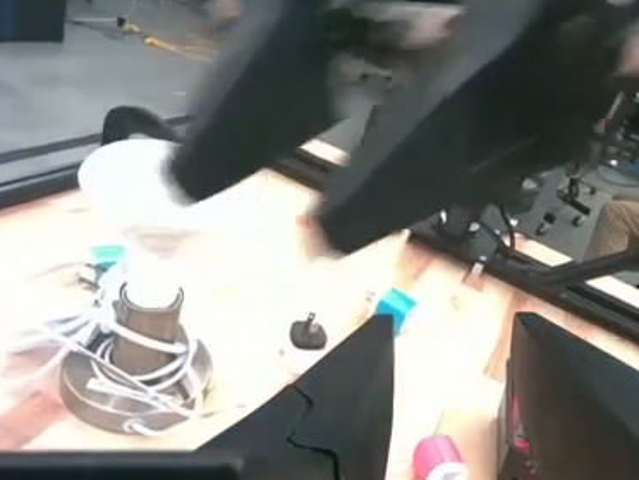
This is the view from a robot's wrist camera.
Prompt: Answer this for the image: the point at (x=610, y=408) closer to the camera than the point at (x=129, y=95)? Write 1 for yes and 0 for no.
Response: 1

Prompt: How far off is the point at (x=610, y=408) from the point at (x=469, y=415)? Give it in cm.
Response: 47.2 cm

Prompt: Give me the depth of the point at (x=469, y=415). Give it in cm.
Response: 50.0 cm

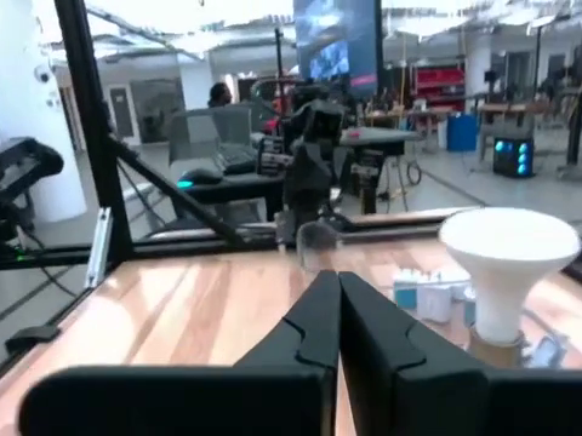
Prompt: Answer this for the image: the point at (x=112, y=50) closer to the camera than the point at (x=448, y=231)? Write 1 for yes and 0 for no.
Response: 0

Prompt: How far off is the point at (x=464, y=250) from the point at (x=448, y=231)? Give it in cm.
Response: 2.3 cm

Prompt: Give me the depth of the point at (x=443, y=29). Give it in cm.
Response: 417.4 cm

